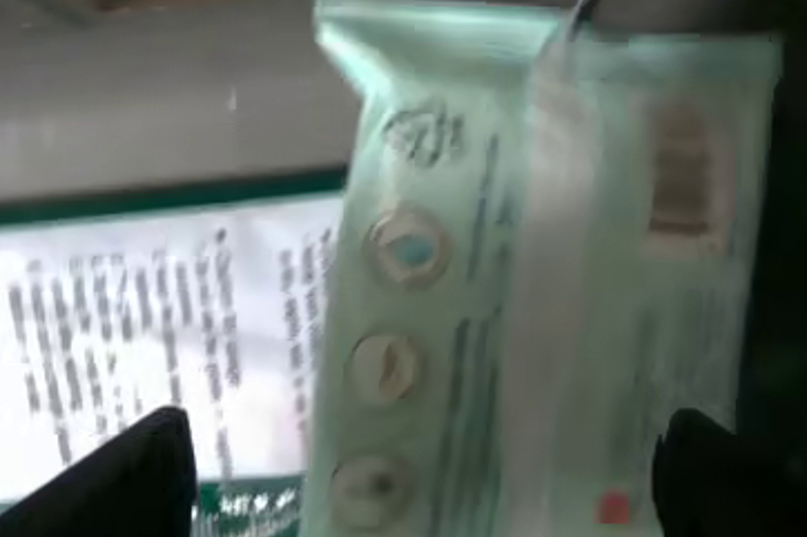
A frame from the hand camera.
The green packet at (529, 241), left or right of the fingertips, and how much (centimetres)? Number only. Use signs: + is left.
-1.8
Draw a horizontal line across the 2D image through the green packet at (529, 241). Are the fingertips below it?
yes
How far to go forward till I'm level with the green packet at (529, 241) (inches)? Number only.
1.1
